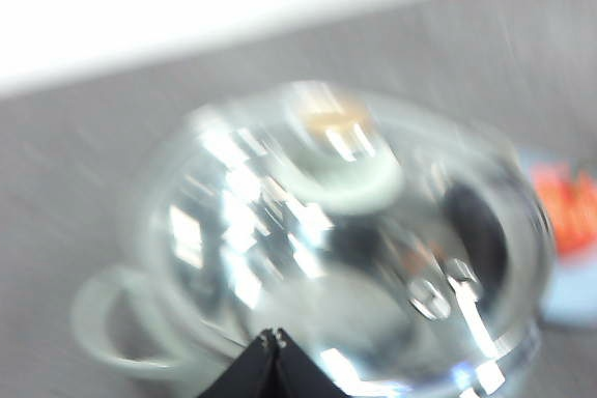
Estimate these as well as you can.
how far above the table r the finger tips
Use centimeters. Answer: 21.0 cm.
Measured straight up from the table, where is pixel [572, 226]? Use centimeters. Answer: 5.1 cm.
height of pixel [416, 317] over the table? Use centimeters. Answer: 3.2 cm.
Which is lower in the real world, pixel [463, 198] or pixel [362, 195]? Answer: Pixel [463, 198].
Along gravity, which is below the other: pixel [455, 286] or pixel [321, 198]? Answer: Pixel [455, 286].
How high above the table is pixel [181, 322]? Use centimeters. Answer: 13.4 cm.
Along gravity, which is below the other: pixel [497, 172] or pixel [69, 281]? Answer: Pixel [69, 281].
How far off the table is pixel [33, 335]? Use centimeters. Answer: 0.0 cm.
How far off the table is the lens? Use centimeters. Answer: 32.6 cm.
